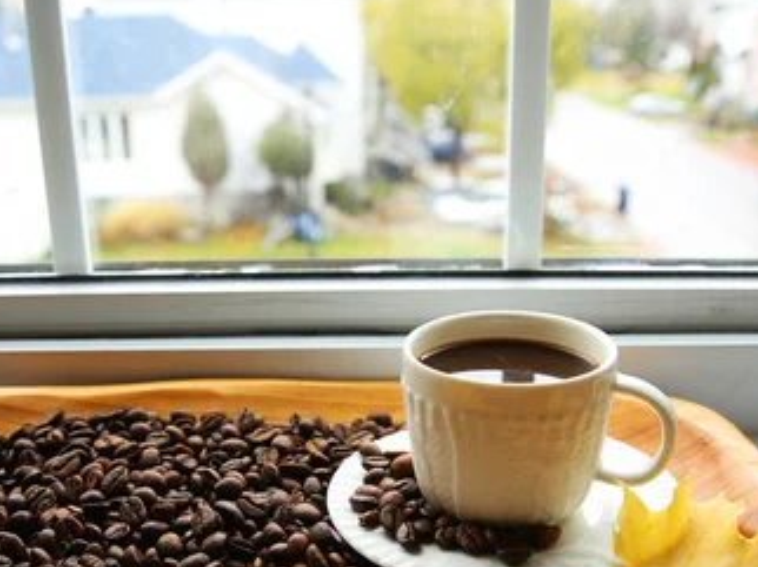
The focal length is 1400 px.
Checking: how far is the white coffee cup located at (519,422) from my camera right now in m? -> 0.506 m
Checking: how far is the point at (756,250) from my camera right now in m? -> 0.706 m
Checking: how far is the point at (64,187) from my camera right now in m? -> 0.674 m
